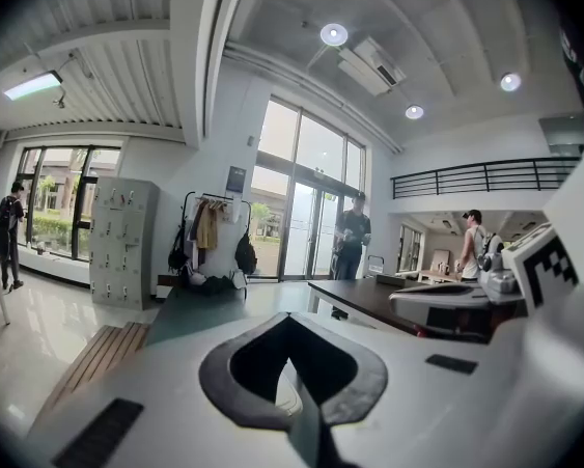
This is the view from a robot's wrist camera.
**Taking 6.2 meters as the threshold, is the surface at (271, 279) beyond it from the camera?**
No.

**Which is at a greater distance from the camera, the surface at (213, 297) or the surface at (369, 171)? Tell me briefly.**
The surface at (369, 171) is the farther one.

**Can you tell if the surface at (163, 115) is closer to the camera than the surface at (388, 323)?**
No.

**Using depth, how far is the surface at (388, 323) from the surface at (163, 115) in metres? Tell me briefly.**
Roughly 3.34 meters in a straight line.

**Could you estimate how far the surface at (402, 148) is from the camera in metres? Tell me briefly.**
I'd say 4.54 meters.

